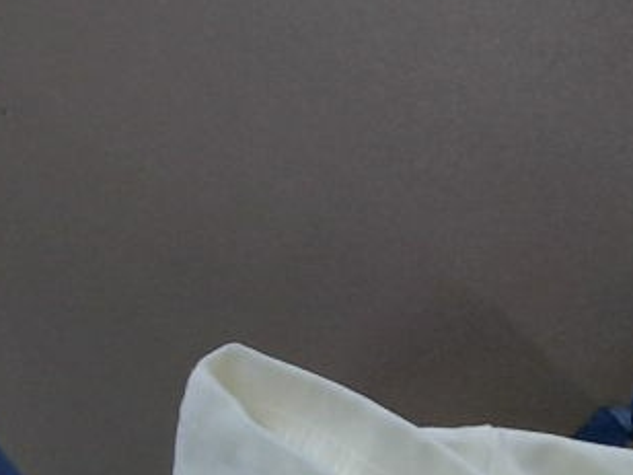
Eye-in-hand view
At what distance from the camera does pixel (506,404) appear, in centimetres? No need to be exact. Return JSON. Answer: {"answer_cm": 22}
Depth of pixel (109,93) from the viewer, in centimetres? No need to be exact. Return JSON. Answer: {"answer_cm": 28}
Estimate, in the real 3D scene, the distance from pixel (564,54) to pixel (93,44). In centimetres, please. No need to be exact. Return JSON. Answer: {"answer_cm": 13}
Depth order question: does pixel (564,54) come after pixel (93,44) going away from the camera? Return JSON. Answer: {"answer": false}
